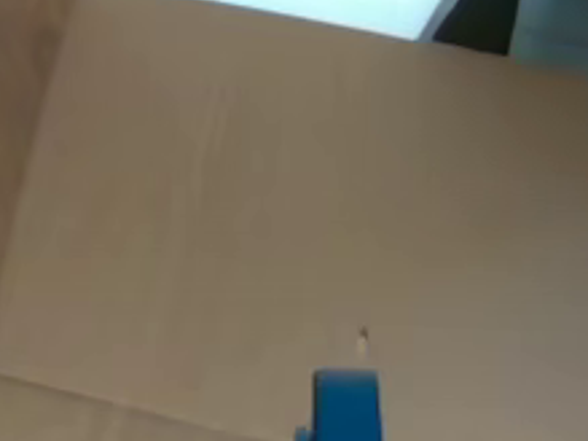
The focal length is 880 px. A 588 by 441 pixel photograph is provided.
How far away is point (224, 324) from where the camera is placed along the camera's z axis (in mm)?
846

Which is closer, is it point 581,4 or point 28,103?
point 28,103

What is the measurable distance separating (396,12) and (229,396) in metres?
0.390

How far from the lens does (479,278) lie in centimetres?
84.0

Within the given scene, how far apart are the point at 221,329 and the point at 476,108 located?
12.81 inches

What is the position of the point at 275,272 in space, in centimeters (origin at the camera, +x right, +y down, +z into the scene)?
(-1.9, 4.9, 84.8)

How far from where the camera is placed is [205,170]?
0.860m

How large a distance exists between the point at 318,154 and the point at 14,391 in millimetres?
371

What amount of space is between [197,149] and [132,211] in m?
0.088

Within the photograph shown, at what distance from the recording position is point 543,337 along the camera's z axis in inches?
32.80

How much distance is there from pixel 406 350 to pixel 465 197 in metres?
0.155

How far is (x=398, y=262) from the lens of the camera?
84.5 centimetres

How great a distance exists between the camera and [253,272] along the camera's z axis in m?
0.849

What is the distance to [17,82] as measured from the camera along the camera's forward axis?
787 millimetres

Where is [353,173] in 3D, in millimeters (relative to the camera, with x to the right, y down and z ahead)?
(56, -47, 853)

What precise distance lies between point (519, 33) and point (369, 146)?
0.639 feet

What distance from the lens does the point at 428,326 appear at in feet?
2.751

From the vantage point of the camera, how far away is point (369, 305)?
0.842m

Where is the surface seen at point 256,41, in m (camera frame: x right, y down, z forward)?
(-0.039, -0.181, 0.870)
